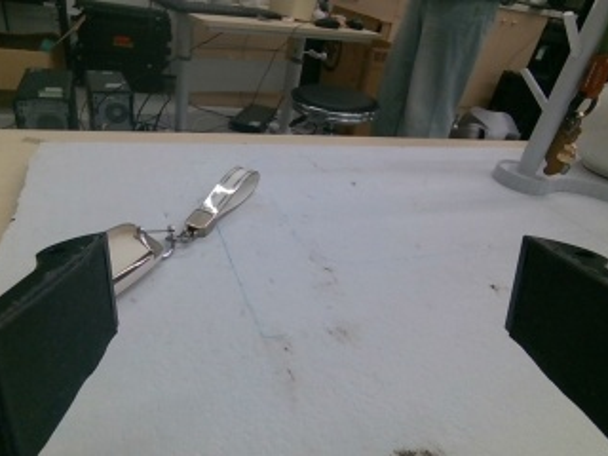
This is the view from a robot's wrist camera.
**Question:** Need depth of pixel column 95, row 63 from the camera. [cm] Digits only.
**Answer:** 228.2

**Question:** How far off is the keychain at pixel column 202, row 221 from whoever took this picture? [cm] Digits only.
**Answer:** 27.1

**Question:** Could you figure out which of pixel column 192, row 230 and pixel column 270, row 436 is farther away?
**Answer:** pixel column 192, row 230

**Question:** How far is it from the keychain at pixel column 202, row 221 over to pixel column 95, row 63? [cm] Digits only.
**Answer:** 250.1

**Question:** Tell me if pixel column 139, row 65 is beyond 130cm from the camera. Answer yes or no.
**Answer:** yes

